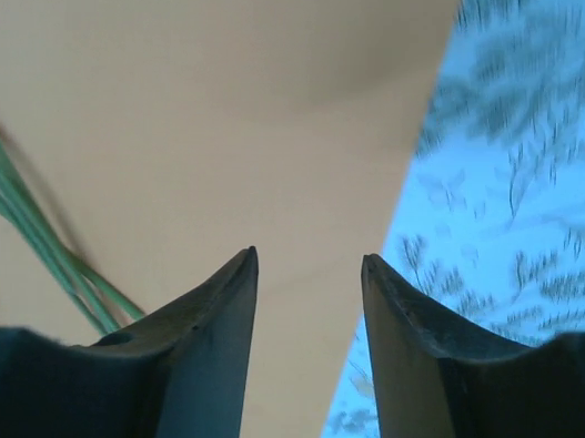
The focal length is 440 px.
20cm: is the surface at x=207, y=328 farther than that from the camera? Yes or no? no
How far apart, point to point, are the surface at x=421, y=119 and the surface at x=197, y=79, in centimeters? approximately 10.3cm
Quick one: depth of the surface at x=197, y=79, in centimeters? approximately 20.2cm
is the surface at x=462, y=270 closer than 9cm to the camera
Yes or no? no
Give me the depth of the surface at x=421, y=119. In centimeters, please. approximately 17.0cm
Identify the one closer to the camera: the surface at x=168, y=202 or the surface at x=114, y=389. the surface at x=114, y=389
Distance of the surface at x=462, y=270 relative to the surface at x=168, y=202, in centimeters? approximately 15.6cm
